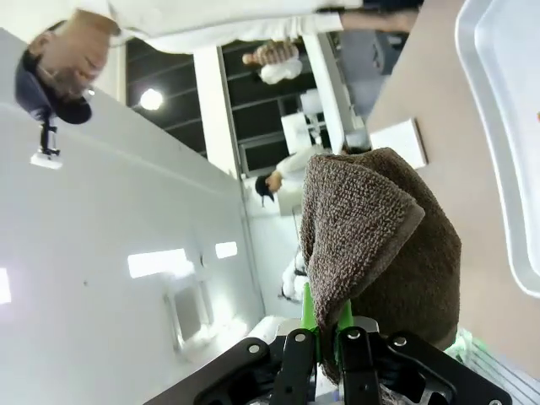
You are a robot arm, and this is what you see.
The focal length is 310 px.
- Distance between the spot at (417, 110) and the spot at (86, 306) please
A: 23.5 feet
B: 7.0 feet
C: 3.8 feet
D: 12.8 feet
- B: 7.0 feet
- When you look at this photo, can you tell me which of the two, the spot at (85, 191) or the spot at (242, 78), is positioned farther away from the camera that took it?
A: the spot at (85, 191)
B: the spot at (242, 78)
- B: the spot at (242, 78)
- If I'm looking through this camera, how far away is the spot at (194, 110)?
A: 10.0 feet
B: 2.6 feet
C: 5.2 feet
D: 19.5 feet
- D: 19.5 feet
